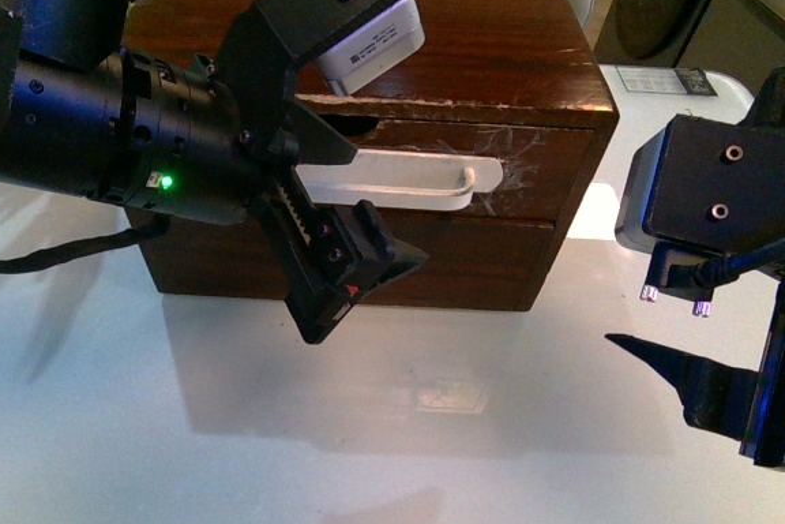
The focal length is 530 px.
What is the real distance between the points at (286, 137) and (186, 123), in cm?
3.8
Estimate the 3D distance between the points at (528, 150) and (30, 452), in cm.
43.3
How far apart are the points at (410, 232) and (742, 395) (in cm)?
25.5
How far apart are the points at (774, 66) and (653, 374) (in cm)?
14.3
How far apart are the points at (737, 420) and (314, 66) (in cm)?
22.0
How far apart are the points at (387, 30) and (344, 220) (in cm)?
7.0
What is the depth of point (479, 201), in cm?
40.6
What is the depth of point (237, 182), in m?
0.210
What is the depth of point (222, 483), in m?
0.428
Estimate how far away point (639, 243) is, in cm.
19.6
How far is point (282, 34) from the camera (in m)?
0.191
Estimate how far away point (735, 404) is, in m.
0.219
